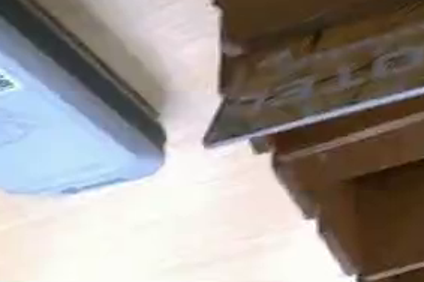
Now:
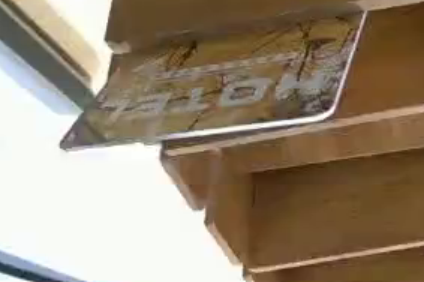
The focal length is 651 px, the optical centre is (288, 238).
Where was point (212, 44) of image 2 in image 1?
[339, 28]
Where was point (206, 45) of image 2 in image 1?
[332, 30]
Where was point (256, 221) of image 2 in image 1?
[364, 229]
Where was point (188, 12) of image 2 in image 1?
[307, 1]
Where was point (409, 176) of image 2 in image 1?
out of view
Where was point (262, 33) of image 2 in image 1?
[394, 9]
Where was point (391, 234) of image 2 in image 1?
out of view
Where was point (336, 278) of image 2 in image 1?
out of view
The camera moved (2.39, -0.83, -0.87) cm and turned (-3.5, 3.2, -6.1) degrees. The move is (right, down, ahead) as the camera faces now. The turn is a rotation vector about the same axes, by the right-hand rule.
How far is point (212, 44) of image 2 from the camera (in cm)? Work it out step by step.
In image 1: (339, 28)
Lens distortion: small
Corrected for the turn = (339, 28) rotated by (3.5, -3.2, 6.1) degrees = (328, -11)
Shift in x = 328 - 212 = 116 px
Pixels from centre = 328 - 288 = 40 px
Depth = (focal length * move right - pixels from centre * move ahead) / shift = (651 * 2.39 - 40 * (-0.87)) / 116 = (1555.89 - (-34.8)) / 116 = 1590.69 / 116 = 13.7 cm
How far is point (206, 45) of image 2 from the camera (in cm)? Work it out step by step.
In image 1: (332, 30)
Lens distortion: small
Corrected for the turn = (332, 30) rotated by (3.5, -3.2, 6.1) degrees = (321, -10)
Shift in x = 321 - 206 = 115 px
Pixels from centre = 321 - 288 = 33 px
Depth = (focal length * move right - pixels from centre * move ahead) / shift = (651 * 2.39 - 33 * (-0.87)) / 115 = (1555.89 - (-28.71)) / 115 = 1584.6 / 115 = 13.8 cm
